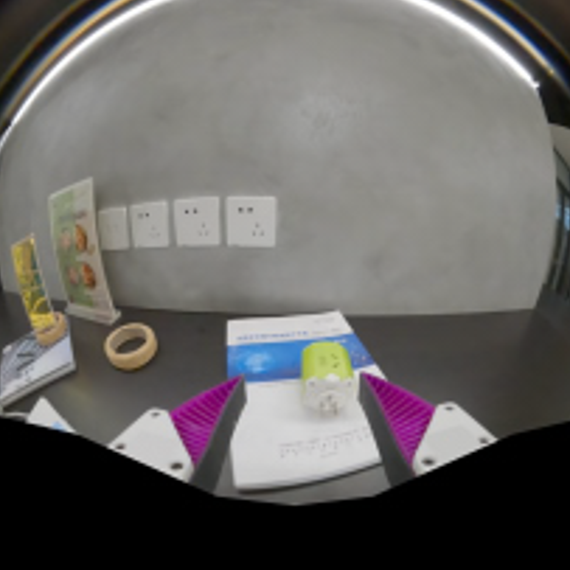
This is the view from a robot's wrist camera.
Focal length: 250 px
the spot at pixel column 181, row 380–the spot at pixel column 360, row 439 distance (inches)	10.2
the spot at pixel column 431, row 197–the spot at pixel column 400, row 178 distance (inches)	3.1
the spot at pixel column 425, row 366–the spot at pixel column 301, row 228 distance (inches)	12.8
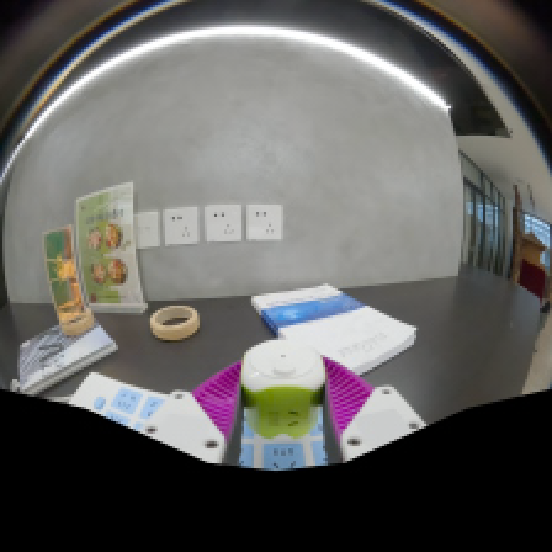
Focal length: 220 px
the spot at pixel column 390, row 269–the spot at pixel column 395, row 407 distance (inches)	26.3
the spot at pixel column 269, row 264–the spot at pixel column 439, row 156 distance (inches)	33.5
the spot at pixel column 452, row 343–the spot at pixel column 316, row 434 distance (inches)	13.7
